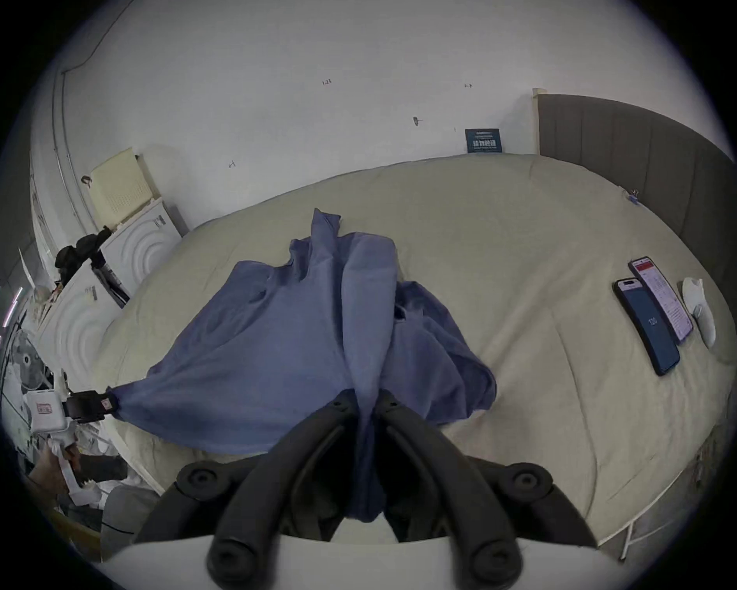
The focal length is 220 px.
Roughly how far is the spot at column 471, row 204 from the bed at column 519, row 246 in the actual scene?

Approx. 17.2cm

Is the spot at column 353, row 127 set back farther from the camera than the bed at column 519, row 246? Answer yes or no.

Yes

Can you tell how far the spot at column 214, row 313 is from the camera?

Approx. 29.2cm

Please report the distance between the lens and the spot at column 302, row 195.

Approx. 80.5cm

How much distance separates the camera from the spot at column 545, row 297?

Approx. 20.4cm

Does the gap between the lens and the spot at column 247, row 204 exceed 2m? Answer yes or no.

No

